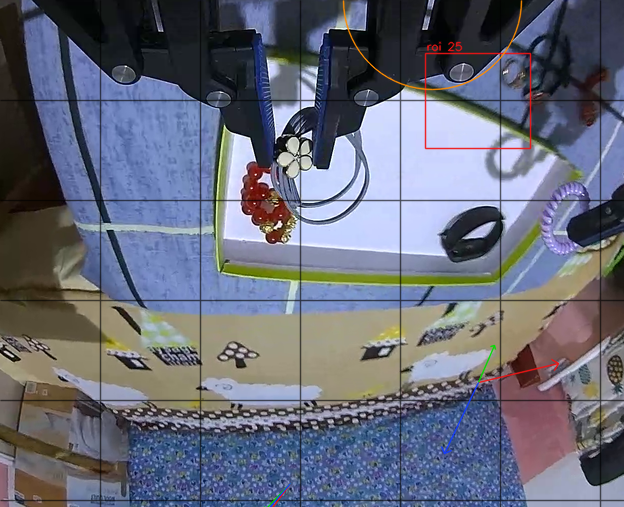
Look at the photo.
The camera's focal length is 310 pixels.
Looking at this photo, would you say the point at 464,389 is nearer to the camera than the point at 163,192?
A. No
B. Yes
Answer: A
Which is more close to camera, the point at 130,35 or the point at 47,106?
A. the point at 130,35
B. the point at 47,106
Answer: A
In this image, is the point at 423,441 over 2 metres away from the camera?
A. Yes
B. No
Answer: B
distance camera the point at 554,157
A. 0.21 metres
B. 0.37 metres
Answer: A
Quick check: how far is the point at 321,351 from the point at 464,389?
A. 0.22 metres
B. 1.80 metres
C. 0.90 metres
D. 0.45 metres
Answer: C
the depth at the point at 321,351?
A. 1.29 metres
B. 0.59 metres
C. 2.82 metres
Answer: B
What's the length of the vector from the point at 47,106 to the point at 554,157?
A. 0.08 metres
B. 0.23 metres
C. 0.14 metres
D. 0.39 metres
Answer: D
